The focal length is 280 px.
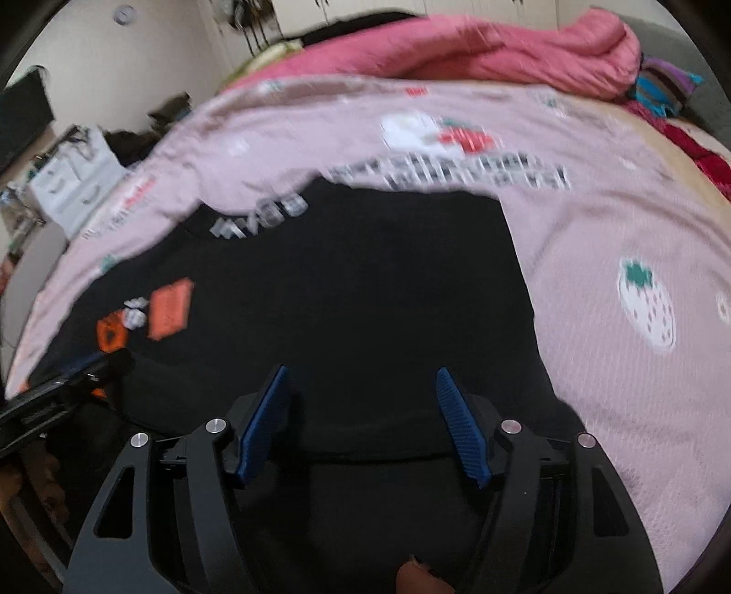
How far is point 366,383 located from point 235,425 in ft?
0.207

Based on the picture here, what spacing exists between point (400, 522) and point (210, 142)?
585 mm

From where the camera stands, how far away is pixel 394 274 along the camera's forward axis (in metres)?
0.155

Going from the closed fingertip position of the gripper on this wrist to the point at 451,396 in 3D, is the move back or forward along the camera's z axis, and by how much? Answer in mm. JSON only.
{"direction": "back", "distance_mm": 34}

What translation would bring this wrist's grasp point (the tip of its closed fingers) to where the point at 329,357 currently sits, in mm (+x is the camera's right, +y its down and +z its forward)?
(-17, -9, 3)

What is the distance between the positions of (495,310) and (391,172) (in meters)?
0.176

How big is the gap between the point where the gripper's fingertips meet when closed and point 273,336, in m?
0.054

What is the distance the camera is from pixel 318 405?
120 mm

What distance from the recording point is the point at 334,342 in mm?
137

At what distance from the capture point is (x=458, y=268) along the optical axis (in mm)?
149

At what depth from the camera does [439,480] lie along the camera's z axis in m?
0.095

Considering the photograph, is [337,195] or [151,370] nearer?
[151,370]

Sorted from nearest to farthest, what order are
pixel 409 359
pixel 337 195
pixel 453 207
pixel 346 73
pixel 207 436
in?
pixel 207 436, pixel 409 359, pixel 453 207, pixel 337 195, pixel 346 73

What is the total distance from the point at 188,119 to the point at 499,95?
0.683 metres

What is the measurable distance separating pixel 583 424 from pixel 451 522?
0.071m

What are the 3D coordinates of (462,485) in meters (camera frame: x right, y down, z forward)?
(0.041, 0.076, 0.092)

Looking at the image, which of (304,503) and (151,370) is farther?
(151,370)

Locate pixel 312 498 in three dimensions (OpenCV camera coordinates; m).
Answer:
(-0.022, 0.086, 0.098)

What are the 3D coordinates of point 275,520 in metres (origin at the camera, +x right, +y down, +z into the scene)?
(-0.039, 0.099, 0.093)

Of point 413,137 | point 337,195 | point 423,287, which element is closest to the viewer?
point 423,287

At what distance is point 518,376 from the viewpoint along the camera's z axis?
0.107m

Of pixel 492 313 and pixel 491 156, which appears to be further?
pixel 491 156

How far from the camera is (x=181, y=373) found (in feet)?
0.454

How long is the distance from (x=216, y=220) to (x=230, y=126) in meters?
0.343

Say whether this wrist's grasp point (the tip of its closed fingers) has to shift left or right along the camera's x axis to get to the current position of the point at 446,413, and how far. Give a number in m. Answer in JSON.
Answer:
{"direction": "right", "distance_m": 0.030}

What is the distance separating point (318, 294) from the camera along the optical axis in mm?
157

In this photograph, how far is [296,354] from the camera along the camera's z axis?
0.136 metres
